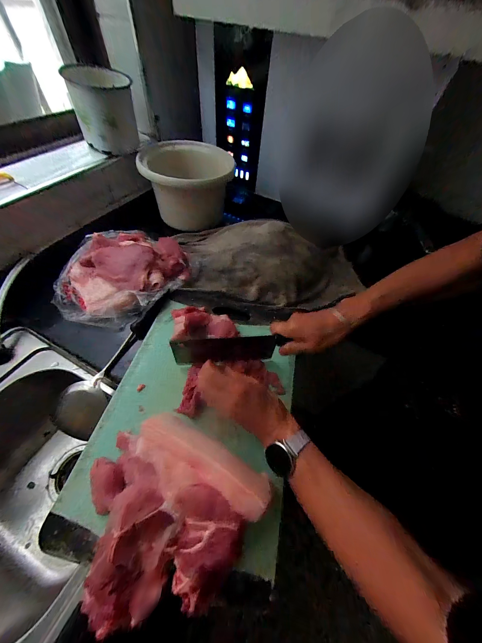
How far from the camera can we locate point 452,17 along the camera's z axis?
39.8 centimetres

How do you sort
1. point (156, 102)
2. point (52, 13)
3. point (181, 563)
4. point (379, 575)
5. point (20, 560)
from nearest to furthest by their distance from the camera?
point (379, 575)
point (181, 563)
point (20, 560)
point (52, 13)
point (156, 102)

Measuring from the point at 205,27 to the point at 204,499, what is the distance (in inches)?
34.93

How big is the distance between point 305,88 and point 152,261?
53.1 centimetres

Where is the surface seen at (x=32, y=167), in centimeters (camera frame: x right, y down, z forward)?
(-45.6, -33.6, 48.6)

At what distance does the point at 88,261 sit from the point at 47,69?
57.4 cm

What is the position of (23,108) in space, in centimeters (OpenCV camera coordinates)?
(-51.8, -50.9, 53.0)

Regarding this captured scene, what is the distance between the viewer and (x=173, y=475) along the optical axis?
258 mm

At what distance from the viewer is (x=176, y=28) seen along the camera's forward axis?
49.6 cm

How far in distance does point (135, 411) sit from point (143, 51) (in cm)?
81.6

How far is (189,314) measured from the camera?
42.6 cm

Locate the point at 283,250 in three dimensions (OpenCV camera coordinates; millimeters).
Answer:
(102, -171, 533)

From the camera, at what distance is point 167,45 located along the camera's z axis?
515mm

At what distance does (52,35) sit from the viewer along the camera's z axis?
0.530m

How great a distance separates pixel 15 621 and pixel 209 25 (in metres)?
1.086

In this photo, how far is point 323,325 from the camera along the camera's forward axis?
1.122 ft

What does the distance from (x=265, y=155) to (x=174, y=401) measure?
728 millimetres

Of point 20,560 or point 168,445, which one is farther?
point 20,560

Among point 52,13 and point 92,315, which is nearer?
point 92,315

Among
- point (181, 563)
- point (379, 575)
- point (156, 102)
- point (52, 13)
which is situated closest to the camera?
point (379, 575)

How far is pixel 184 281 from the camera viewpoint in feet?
1.691

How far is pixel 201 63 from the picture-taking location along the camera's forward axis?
55.9 centimetres

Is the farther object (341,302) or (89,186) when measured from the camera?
(89,186)
